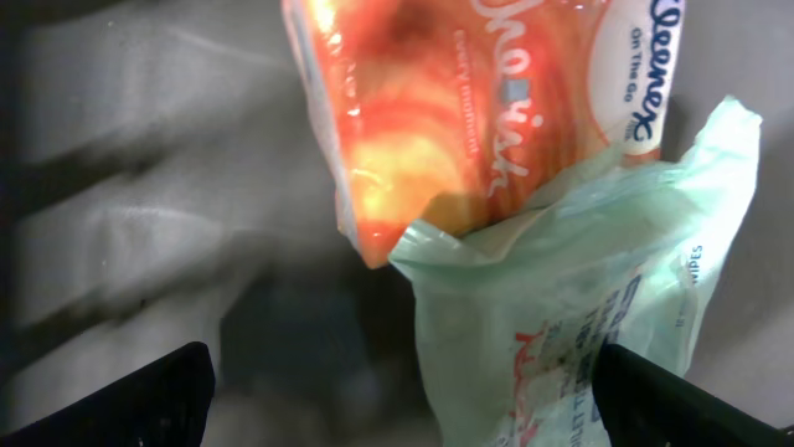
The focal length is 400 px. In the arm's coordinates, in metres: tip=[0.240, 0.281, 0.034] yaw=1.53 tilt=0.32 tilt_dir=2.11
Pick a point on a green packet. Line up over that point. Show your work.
Green packet: at (591, 273)
Where the gripper would land: (378, 326)
Error right in the image ≈ 0.035 m
Error up in the image ≈ 0.028 m
Image right, in the arm's axes = (cos(yaw), sin(yaw)) = (cos(1.53), sin(1.53)) = (0.041, 0.999)
Image up, in the arm's axes = (-sin(yaw), cos(yaw)) = (-0.999, 0.041)
Move = error right * image right + error up * image up = 0.035 * (0.041, 0.999) + 0.028 * (-0.999, 0.041) = (-0.027, 0.036) m
New position = tip + move = (0.240, 0.281) + (-0.027, 0.036) = (0.213, 0.317) m
Distance to move = sqrt((-0.027)^2 + 0.036^2) = 0.045 m
Lined up to begin with (within 0.02 m)? 0.045 >= 0.02, so no
